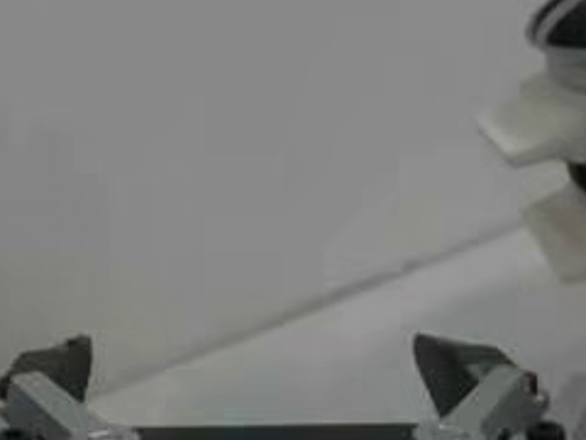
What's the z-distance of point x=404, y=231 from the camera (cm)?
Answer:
From where the picture was taken, point x=404, y=231 is about 73.5 centimeters away.
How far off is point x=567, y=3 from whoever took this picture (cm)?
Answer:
From the lens, point x=567, y=3 is about 42.8 centimeters away.
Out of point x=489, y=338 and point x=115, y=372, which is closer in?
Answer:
Between point x=489, y=338 and point x=115, y=372, the one closer to the camera is point x=489, y=338.
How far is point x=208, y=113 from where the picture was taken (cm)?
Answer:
Looking through the camera, point x=208, y=113 is about 68.4 centimeters away.
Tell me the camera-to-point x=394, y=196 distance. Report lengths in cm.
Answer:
From where the picture was taken, point x=394, y=196 is about 72.3 centimeters away.
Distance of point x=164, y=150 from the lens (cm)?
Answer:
The z-distance from the camera to point x=164, y=150 is 69.1 centimeters.
